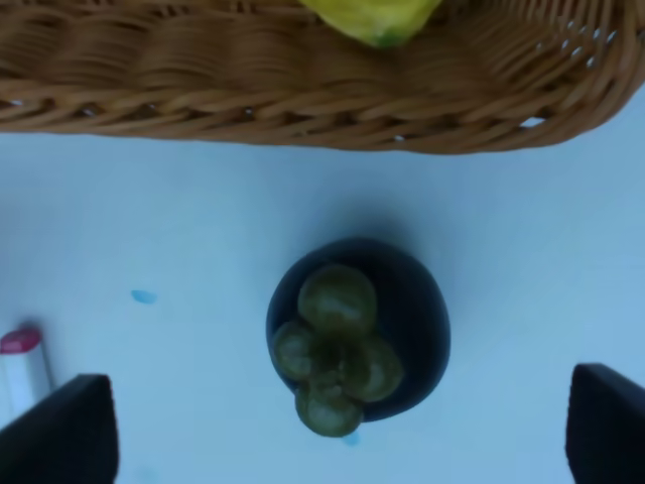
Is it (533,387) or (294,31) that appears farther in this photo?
(533,387)

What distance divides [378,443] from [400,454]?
0.011 meters

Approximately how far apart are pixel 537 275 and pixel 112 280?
163 mm

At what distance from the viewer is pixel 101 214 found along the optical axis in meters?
0.230

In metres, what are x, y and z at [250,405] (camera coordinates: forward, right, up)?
(0.251, -0.029, -0.066)

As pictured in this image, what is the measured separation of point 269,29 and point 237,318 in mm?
110

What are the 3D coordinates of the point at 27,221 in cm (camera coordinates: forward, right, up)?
(23.2, -11.1, 0.9)

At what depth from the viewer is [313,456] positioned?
256 mm

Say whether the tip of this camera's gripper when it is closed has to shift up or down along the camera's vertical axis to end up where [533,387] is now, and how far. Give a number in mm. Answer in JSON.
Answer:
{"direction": "down", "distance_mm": 26}

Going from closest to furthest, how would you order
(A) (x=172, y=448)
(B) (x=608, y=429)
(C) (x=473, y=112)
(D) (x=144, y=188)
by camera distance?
(B) (x=608, y=429), (C) (x=473, y=112), (D) (x=144, y=188), (A) (x=172, y=448)

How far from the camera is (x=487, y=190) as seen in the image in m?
0.224

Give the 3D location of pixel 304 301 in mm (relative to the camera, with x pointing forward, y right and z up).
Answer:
(177, -5, -16)

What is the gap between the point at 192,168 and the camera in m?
0.225

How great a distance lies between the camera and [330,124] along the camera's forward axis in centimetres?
15.1

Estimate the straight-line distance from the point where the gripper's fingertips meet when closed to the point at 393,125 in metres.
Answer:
0.068

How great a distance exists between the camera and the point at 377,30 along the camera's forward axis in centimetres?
16.3

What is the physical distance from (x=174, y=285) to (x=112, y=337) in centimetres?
3.4

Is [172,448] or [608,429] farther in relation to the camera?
[172,448]

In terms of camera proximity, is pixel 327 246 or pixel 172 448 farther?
pixel 172 448

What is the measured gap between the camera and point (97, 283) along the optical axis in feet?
0.780

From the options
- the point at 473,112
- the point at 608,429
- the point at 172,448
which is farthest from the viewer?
the point at 172,448

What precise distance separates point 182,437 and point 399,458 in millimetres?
91

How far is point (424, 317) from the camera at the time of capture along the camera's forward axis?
0.613 feet

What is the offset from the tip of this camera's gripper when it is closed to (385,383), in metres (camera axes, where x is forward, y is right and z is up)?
(0.053, 0.013, -0.008)

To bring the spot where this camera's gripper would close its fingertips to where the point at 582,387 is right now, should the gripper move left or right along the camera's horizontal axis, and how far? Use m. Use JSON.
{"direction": "right", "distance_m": 0.043}

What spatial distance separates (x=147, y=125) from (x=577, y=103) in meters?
0.104

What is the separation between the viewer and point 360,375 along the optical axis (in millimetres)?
171
